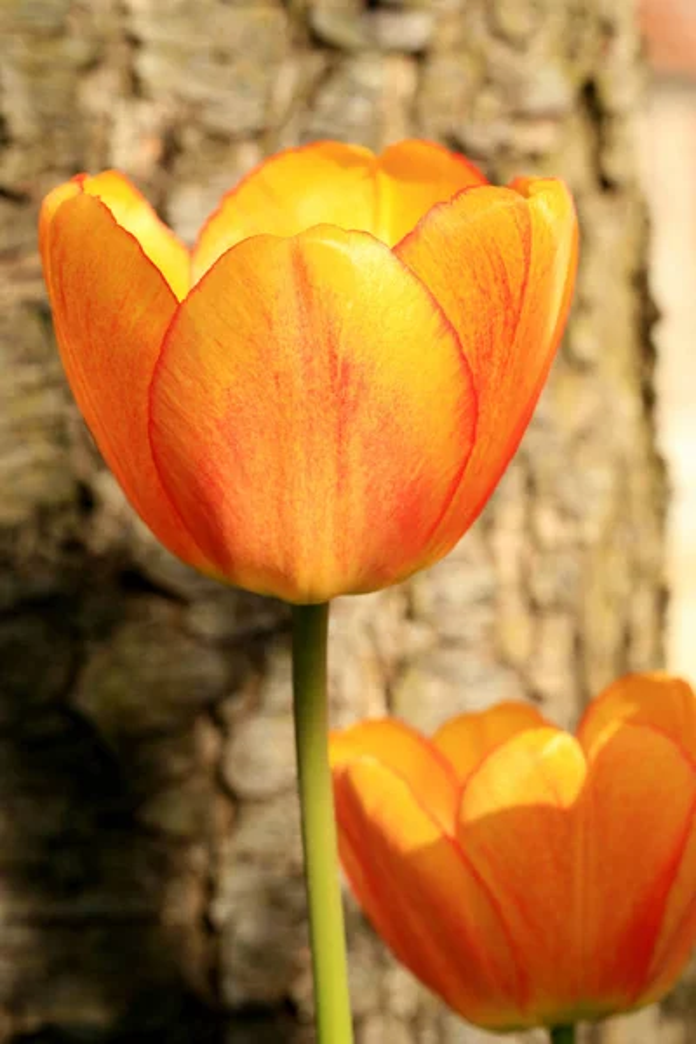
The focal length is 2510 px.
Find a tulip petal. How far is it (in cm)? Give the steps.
Position in the image: (110, 345)
Edges: (72, 185), (187, 561)
Size in pixels = √((187 − 72)² + (561 − 185)²) = 393 px
Real size ≈ 5.0 cm
Distance = focal length × real size ÷ size in pixels = 2510 × 5.0 ÷ 393 = 31.9 cm
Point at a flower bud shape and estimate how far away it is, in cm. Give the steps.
Position in the image: (312, 355)
Edges: (77, 397), (568, 308)
Size in pixels = √((568 − 77)² + (397 − 308)²) = 499 px
Real size ≈ 6.3 cm
Distance = focal length × real size ÷ size in pixels = 2510 × 6.3 ÷ 499 = 31.7 cm
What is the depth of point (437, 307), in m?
0.312
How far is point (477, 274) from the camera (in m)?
0.317
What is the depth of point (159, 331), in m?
0.314
